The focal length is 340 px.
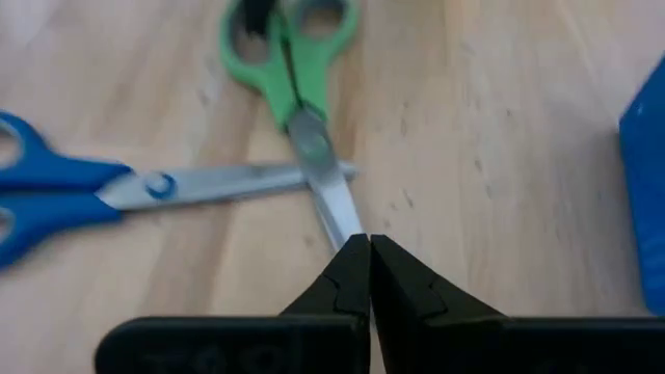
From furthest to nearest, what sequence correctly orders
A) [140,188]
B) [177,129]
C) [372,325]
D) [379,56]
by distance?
[379,56], [177,129], [140,188], [372,325]

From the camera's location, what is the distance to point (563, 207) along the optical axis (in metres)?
0.136

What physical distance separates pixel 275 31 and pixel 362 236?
126 mm

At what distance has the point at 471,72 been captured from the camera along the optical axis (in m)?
0.171

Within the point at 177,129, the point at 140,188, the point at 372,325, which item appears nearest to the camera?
the point at 372,325

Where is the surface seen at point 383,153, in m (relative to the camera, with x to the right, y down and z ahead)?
(0.022, -0.016, 0.149)

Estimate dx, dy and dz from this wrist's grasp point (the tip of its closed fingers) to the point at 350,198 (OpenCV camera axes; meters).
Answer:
(-0.004, -0.015, 0.024)

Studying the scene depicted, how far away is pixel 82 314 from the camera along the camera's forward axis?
11.9 cm

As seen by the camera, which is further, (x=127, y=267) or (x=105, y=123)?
(x=105, y=123)

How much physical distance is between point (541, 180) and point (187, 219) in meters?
0.148

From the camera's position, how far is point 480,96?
0.164 meters

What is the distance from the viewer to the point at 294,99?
0.509 ft

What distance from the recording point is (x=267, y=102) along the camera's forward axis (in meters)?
0.160

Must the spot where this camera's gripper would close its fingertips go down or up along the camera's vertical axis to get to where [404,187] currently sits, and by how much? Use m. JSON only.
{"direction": "up", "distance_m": 0.019}

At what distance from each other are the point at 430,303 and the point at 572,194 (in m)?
0.113

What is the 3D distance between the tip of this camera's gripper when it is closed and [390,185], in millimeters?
40

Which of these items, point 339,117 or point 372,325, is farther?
point 339,117

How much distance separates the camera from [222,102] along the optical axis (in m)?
0.164

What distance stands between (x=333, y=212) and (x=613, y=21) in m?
0.198

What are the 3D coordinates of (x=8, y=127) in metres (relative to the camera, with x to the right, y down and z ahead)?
(-0.143, -0.027, 0.147)

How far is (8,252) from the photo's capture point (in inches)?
4.80

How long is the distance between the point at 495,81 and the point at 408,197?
8.2cm

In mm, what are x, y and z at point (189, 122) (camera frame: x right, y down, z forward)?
(-68, -32, 158)

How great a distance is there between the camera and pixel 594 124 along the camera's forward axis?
0.155m

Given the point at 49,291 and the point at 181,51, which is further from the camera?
the point at 181,51

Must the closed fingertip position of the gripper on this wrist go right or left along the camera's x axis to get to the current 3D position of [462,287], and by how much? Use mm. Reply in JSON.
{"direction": "right", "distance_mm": 37}

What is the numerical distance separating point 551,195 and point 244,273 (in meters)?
0.127
